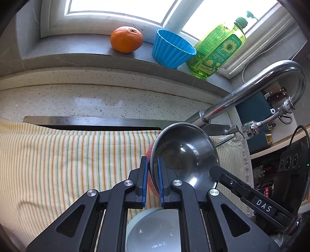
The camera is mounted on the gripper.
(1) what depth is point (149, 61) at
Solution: 0.254 metres.
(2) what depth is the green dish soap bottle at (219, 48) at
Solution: 0.221 metres.
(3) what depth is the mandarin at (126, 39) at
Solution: 0.188 metres.
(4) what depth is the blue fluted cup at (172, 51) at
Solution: 0.217 metres.
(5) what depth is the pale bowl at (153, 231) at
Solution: 0.155 metres.
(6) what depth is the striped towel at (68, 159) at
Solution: 0.157 metres.
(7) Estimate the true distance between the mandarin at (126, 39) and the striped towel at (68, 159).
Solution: 0.251 metres.
